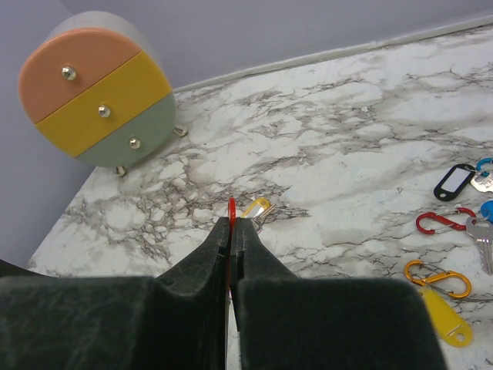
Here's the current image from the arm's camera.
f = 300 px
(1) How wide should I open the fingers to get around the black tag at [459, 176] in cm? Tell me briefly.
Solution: Maybe 2.2 centimetres.
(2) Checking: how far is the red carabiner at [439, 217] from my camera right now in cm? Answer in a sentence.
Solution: It's 29.2 centimetres away.
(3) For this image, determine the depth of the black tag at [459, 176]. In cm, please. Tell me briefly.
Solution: 30.9 centimetres, roughly.
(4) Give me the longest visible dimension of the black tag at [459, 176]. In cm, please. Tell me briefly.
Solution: Looks like 4.8 centimetres.
